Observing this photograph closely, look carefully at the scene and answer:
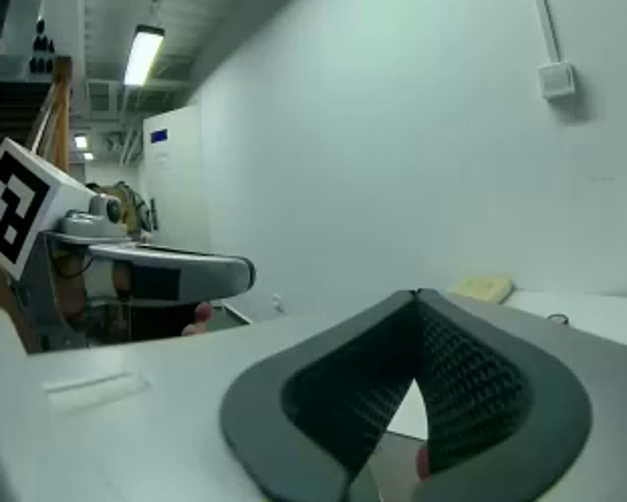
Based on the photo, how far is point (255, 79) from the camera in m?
1.789

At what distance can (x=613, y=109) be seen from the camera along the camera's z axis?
422 mm

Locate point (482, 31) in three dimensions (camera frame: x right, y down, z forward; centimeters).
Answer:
(45.2, -61.4, 61.7)

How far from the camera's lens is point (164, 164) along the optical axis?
3234 millimetres

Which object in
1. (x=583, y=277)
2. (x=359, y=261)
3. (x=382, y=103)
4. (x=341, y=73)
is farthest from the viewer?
(x=359, y=261)

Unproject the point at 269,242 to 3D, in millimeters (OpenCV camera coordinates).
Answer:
(-277, -47, 2039)

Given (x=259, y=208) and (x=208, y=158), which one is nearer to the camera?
(x=259, y=208)

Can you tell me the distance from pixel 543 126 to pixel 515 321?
785mm

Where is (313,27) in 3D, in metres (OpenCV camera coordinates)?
(-0.069, -1.032, 1.228)

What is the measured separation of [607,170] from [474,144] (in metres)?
0.385

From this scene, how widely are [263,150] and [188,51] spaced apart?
1876 millimetres

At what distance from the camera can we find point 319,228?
60.38 inches

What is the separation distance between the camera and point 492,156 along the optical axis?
727 millimetres

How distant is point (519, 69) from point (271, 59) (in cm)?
144.5

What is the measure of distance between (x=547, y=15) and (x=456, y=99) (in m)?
0.369

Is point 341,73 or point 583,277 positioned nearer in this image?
point 583,277

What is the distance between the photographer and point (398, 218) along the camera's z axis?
1098 mm

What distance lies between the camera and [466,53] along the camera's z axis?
26.87 inches

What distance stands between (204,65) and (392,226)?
254.9 cm

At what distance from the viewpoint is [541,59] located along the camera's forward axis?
518 mm

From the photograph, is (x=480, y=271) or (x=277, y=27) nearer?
(x=480, y=271)

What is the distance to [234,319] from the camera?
10.044 feet

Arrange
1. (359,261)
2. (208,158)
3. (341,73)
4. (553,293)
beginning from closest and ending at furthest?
(553,293) → (341,73) → (359,261) → (208,158)
